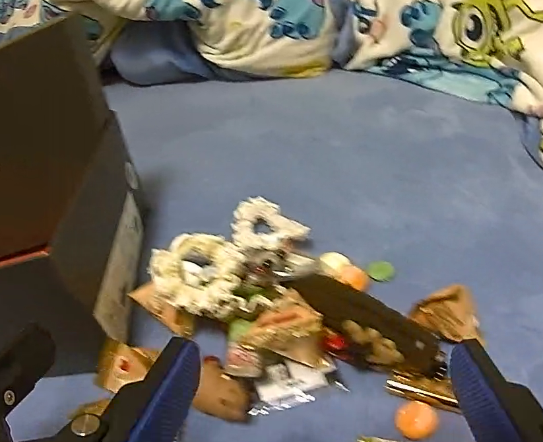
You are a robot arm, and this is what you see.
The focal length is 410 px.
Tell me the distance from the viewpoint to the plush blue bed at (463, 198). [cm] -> Somewhere near 37.4 cm.
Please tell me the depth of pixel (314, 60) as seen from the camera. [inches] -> That's 25.7 in.
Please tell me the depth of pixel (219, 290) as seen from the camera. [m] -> 0.276 m or so.
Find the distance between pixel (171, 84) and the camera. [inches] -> Close to 29.0 in.
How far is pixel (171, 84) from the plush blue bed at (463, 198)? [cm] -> Looks like 58.4 cm.
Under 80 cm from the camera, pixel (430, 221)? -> Yes
